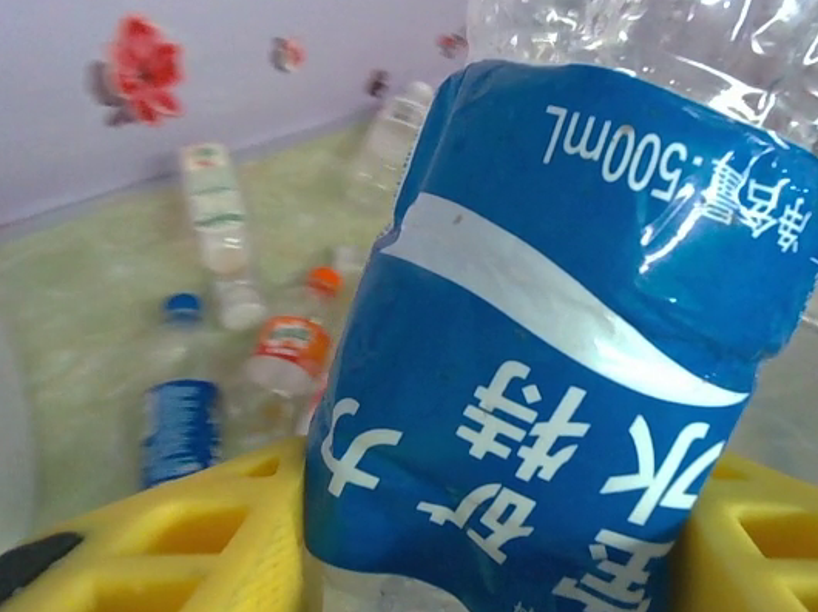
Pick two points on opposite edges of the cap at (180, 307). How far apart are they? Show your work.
Physical size ~ 3.1 cm
Edge pixels: (162, 307), (201, 307)
Size in pixels = 201 - 162 = 39 px
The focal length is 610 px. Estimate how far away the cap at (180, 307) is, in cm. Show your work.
Distance = focal length * physical size / size in pixels = 610 * 3.1 / 39 = 48.5 cm
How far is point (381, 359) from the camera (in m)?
0.074
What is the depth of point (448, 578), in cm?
7.6
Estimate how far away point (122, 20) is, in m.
0.551
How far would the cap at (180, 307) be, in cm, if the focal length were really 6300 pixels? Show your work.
Distance = focal length * physical size / size in pixels = 6300 * 3.1 / 39 = 500.8 cm
